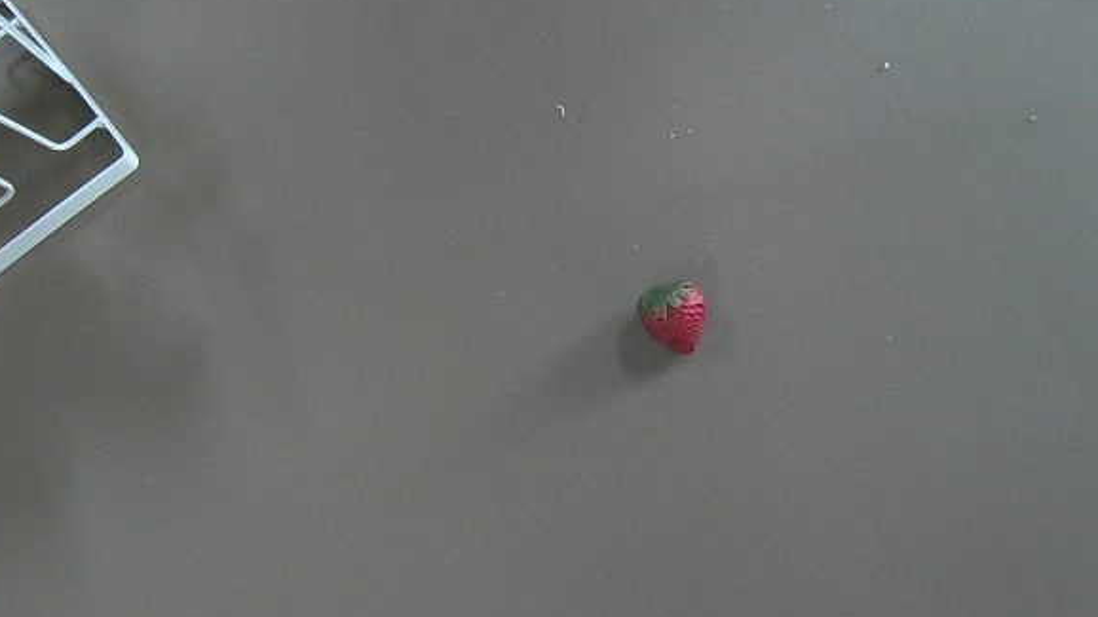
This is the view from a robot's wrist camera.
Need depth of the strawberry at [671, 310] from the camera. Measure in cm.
42.1 cm from the camera.
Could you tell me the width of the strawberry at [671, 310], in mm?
That'd be about 32 mm.
